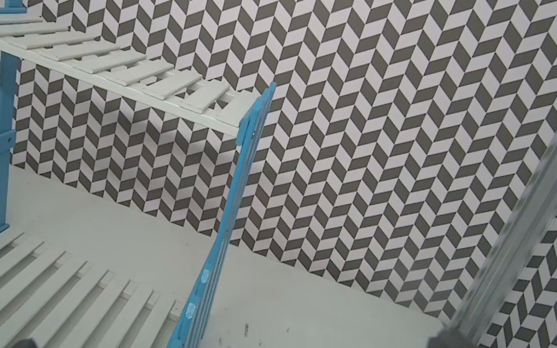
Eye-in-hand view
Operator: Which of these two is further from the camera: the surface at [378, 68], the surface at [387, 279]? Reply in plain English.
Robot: Of the surface at [378, 68] and the surface at [387, 279], the more distant from the viewpoint is the surface at [387, 279].
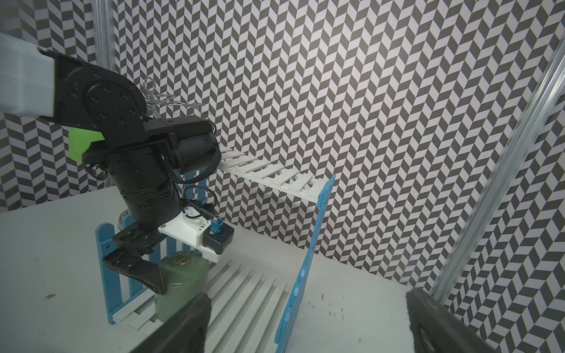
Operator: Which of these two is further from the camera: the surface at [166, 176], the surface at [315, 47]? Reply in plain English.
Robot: Of the surface at [166, 176] and the surface at [315, 47], the more distant from the viewpoint is the surface at [315, 47].
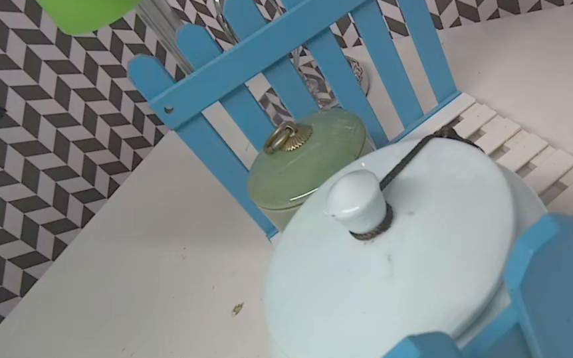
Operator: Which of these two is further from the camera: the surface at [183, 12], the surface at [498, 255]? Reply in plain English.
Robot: Of the surface at [183, 12] and the surface at [498, 255], the more distant from the viewpoint is the surface at [183, 12].
